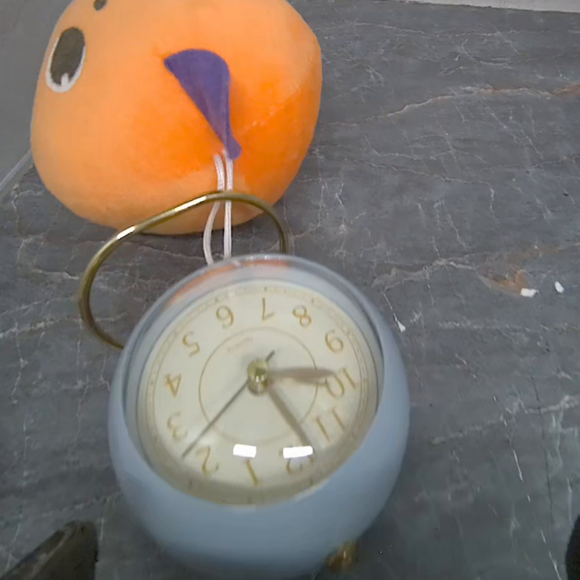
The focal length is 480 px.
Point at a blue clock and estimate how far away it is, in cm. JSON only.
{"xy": [259, 417], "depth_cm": 12.9}
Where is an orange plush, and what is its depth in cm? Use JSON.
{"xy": [177, 96], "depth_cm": 16.1}
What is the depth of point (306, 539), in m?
0.116
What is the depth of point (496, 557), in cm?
14.7
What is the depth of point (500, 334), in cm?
19.7
